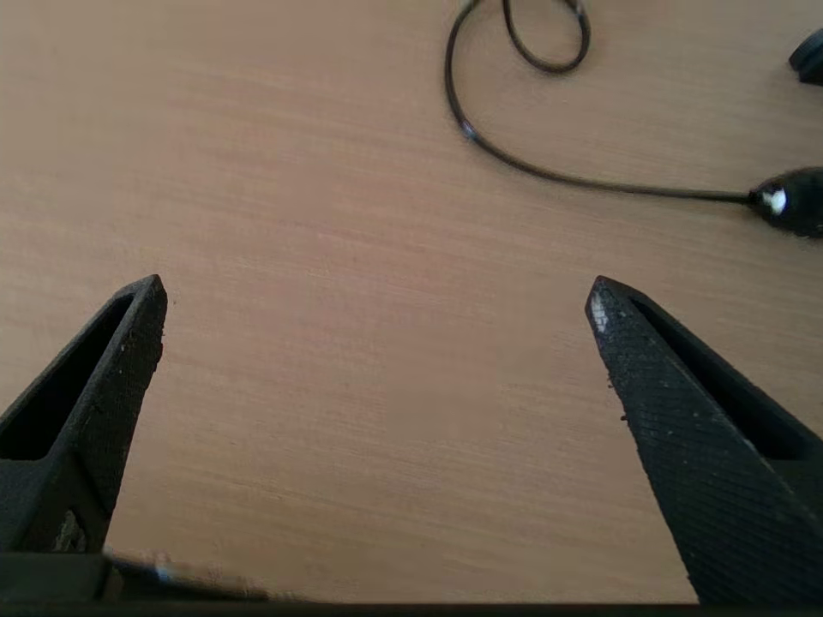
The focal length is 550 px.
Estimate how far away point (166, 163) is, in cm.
24.9
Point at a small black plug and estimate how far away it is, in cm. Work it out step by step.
Position in the image: (809, 202)
Edge pixels: (804, 168), (815, 237)
Span in the image = √((815 - 804)² + (237 - 168)²) = 70 px
Real span ≈ 3.0 cm
Distance = focal length · real span / span in the image = 550 · 3.0 / 70 = 23.6 cm
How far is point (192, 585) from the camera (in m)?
0.19
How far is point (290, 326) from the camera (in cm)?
22.3
